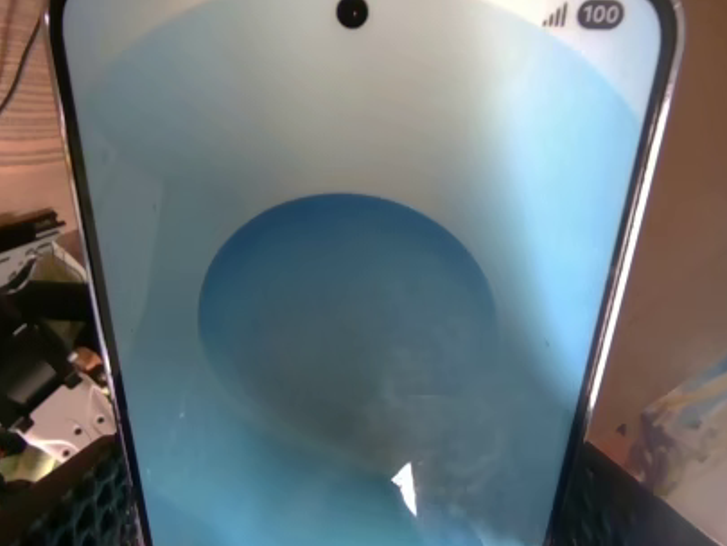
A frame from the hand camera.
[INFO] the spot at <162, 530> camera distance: 9.4 centimetres.
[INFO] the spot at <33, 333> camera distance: 49.0 centimetres.
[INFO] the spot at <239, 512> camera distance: 9.3 centimetres.
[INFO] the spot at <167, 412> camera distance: 8.5 centimetres.
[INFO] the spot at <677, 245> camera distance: 86.2 centimetres.
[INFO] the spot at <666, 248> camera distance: 86.8 centimetres.
